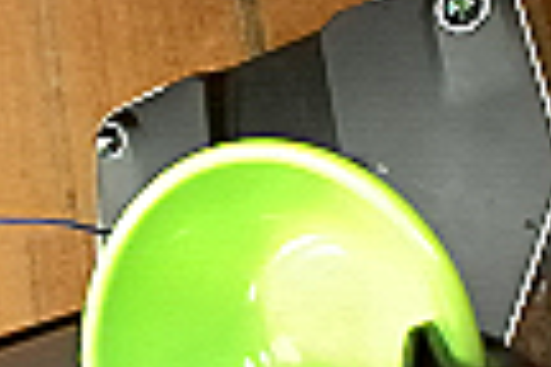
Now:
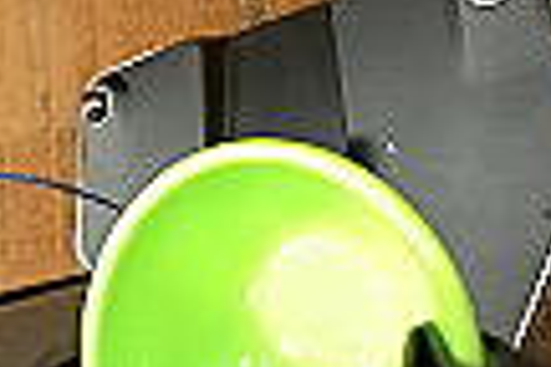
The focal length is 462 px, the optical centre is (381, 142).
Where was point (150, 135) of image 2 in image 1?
hidden
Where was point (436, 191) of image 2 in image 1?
hidden
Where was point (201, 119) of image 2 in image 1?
hidden
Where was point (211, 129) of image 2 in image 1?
hidden
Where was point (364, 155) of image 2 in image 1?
hidden
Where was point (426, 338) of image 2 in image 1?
on the gripper
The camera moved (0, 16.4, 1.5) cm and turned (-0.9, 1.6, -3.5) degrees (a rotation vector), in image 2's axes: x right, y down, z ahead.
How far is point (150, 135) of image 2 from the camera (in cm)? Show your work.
Match in image 1: hidden, so can't triangulate
Depth by eye ≈ 59.9 cm
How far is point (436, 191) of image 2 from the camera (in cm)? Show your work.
Match in image 1: hidden, so can't triangulate
Depth by eye ≈ 44.8 cm
